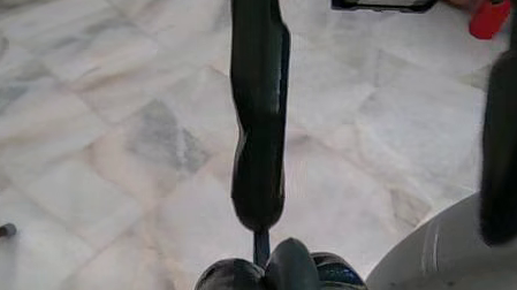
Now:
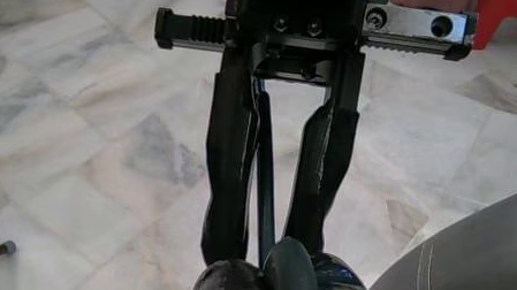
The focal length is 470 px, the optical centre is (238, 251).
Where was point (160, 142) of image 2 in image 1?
[163, 127]
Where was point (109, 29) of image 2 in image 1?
[113, 12]
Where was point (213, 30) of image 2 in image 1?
moved
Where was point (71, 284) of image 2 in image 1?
[71, 268]
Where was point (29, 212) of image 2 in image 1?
[30, 195]
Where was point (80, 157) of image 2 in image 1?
[81, 140]
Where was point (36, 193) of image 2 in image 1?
[37, 176]
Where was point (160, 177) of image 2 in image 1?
[162, 162]
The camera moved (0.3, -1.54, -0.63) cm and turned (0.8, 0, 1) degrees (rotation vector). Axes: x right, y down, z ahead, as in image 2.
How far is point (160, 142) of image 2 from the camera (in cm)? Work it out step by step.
Match in image 1: (163, 127)
Lens distortion: small
Corrected for the turn = (163, 127) rotated by (-0.8, 0, -1) degrees = (161, 135)
Shift in y = 135 - 142 = -7 px, too small to triangulate
Depth by eye ≈ 114.5 cm
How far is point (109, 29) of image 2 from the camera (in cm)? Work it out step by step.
Match in image 1: (113, 12)
Lens distortion: small
Corrected for the turn = (113, 12) rotated by (-0.8, 0, -1) degrees = (110, 22)
Shift in y = 22 - 29 = -7 px, too small to triangulate
Depth by eye ≈ 136.0 cm
